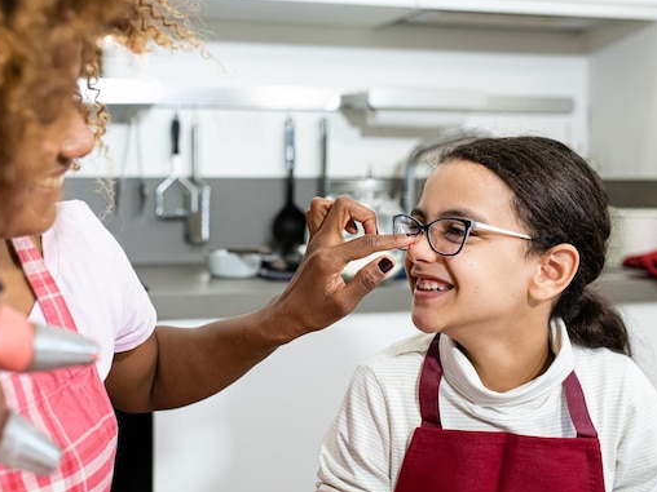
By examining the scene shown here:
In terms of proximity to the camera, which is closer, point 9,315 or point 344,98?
point 9,315

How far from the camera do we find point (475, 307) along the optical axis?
3.91 ft

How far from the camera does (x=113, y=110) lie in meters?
2.17

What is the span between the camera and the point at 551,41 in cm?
259

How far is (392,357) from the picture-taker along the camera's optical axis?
4.15 ft

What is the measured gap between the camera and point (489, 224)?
118cm

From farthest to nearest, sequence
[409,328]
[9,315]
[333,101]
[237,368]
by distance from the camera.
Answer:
[333,101] > [409,328] > [237,368] > [9,315]

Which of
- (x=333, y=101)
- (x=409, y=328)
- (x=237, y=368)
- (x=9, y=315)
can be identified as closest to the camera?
(x=9, y=315)

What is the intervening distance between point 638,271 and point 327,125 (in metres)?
0.88

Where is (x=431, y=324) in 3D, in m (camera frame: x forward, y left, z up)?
(1.16, -0.14, -0.10)

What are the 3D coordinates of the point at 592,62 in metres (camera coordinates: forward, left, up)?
(2.60, -0.78, 0.54)

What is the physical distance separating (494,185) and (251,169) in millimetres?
1224

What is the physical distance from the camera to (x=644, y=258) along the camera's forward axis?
208cm

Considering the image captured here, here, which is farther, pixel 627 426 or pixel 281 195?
pixel 281 195

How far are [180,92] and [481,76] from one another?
88 centimetres

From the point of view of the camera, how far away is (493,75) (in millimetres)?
2521

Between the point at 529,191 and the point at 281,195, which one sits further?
the point at 281,195

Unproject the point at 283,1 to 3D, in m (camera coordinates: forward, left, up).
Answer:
(2.05, 0.10, 0.57)

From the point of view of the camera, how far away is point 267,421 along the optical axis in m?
1.78

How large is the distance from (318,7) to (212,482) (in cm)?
113

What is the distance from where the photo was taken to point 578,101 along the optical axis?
2624 mm

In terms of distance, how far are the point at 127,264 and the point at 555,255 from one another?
585mm

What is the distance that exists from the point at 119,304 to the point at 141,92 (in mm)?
1194
